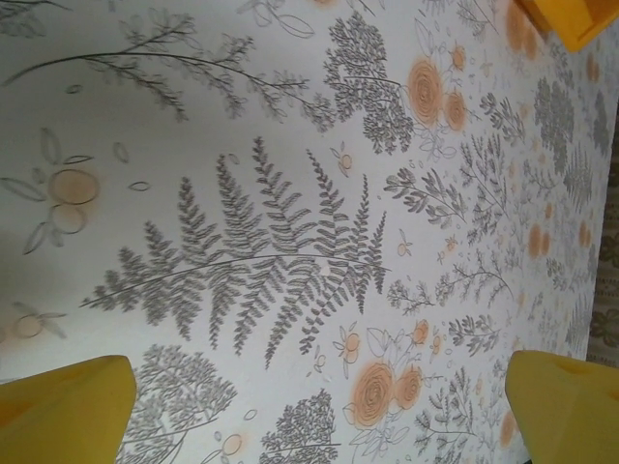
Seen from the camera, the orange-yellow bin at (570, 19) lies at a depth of 32 cm.
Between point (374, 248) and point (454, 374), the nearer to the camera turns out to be point (374, 248).
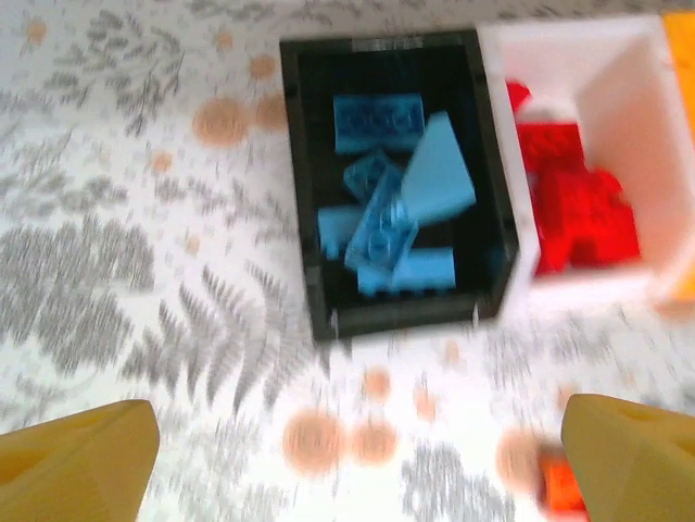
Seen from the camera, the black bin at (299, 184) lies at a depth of 23 cm.
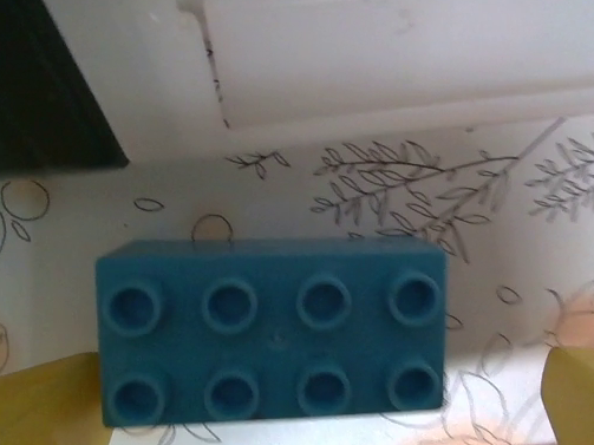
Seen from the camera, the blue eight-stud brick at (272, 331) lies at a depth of 8 cm.
